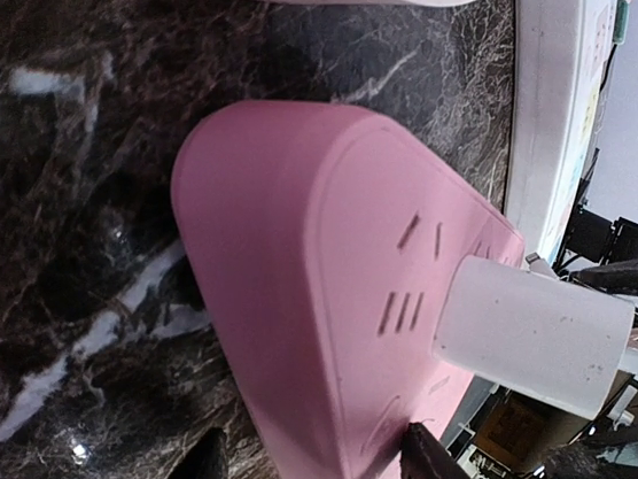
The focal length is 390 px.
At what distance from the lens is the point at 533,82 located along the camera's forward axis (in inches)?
5.58

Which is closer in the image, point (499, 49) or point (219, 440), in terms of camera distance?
point (219, 440)

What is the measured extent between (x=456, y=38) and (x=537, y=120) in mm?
73

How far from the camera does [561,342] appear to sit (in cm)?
6.7

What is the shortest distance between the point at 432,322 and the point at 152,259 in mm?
58

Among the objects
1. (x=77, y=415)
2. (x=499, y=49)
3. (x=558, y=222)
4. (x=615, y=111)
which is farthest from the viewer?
(x=615, y=111)

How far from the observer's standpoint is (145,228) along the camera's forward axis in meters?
0.064

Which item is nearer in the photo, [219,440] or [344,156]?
[344,156]

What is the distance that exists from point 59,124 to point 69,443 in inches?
2.72

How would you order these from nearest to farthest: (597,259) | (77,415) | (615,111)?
1. (77,415)
2. (597,259)
3. (615,111)

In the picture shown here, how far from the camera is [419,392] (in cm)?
8.9

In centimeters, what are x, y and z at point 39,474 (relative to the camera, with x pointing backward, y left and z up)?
(-6.4, 6.5, -5.5)

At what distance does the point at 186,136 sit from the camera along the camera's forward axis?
2.43 inches

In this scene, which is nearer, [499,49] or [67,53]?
[67,53]

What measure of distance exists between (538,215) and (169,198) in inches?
7.42

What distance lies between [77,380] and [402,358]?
0.065 m

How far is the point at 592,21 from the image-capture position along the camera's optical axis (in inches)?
4.65

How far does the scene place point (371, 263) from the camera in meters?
0.055

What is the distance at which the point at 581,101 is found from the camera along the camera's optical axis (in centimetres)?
14.4

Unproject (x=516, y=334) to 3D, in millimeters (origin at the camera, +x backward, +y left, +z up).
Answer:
(-73, -41, -20)

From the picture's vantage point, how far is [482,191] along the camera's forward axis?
0.568ft

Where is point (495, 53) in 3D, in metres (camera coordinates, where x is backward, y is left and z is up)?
(-0.128, -0.068, 0.070)

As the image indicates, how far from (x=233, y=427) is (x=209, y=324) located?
47 mm
